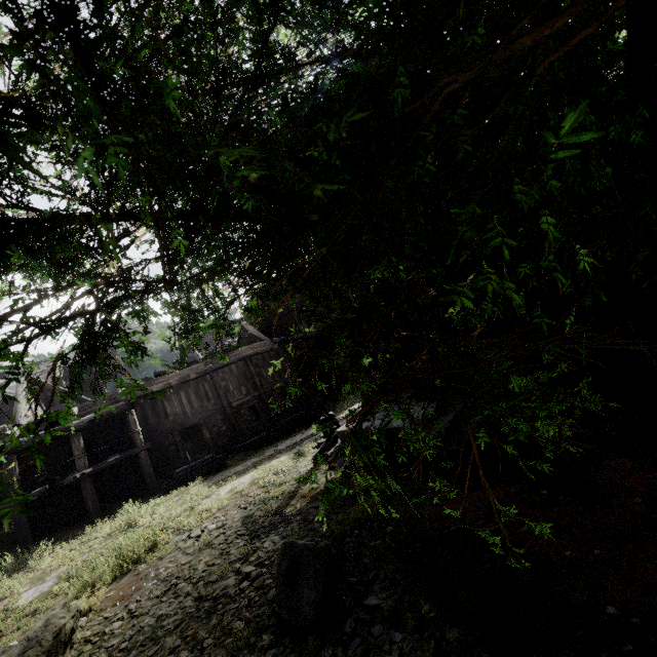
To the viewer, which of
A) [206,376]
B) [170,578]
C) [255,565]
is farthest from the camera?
[206,376]

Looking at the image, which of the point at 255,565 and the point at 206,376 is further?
the point at 206,376

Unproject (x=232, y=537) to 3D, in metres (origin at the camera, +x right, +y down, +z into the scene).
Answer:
(-2.40, 5.23, 8.23)

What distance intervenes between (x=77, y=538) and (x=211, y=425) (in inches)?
315

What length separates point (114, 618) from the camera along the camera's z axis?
21.0 ft

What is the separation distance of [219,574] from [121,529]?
7031mm

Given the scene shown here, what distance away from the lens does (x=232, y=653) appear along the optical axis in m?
4.68

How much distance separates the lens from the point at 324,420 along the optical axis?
13.1m

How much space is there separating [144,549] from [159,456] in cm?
978

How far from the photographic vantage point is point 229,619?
17.7ft

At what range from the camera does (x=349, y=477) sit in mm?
9438

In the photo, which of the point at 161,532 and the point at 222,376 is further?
the point at 222,376

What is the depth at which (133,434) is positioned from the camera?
1593cm

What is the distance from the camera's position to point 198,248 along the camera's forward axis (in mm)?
1010

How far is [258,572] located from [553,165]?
768 centimetres

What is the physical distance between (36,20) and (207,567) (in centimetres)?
904

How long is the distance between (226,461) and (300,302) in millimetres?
13184

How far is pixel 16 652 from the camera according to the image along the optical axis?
16.3ft

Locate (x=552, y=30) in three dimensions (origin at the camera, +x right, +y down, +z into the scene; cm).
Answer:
(45, -60, 67)

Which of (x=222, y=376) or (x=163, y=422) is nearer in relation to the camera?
(x=163, y=422)

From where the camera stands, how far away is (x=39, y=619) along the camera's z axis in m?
7.41

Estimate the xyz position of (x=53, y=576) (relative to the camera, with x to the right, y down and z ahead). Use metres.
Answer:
(-7.78, 7.02, 9.30)

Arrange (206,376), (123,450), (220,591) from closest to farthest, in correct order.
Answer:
(220,591) → (123,450) → (206,376)
